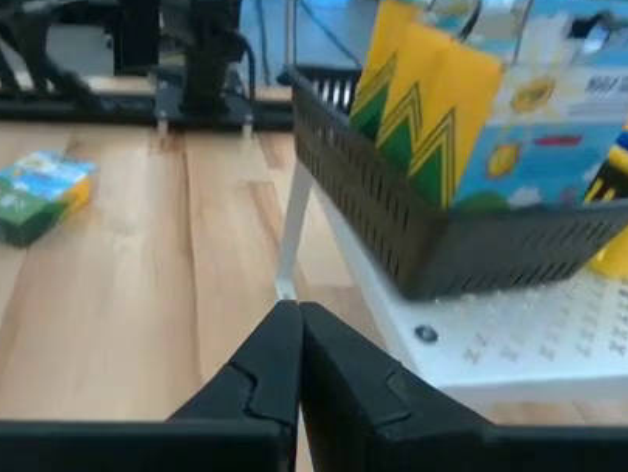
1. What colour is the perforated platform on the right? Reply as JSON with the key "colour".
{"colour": "white"}
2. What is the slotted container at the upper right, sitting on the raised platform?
A plastic basket
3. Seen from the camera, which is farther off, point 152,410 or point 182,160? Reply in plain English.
Point 182,160, by depth.
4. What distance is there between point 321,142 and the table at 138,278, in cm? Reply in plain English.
About 22.2 cm, straight-line.
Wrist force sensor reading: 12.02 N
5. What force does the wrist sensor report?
12.02 N
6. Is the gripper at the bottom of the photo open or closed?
Closed
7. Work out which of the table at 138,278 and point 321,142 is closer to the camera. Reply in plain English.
Point 321,142 is closer.
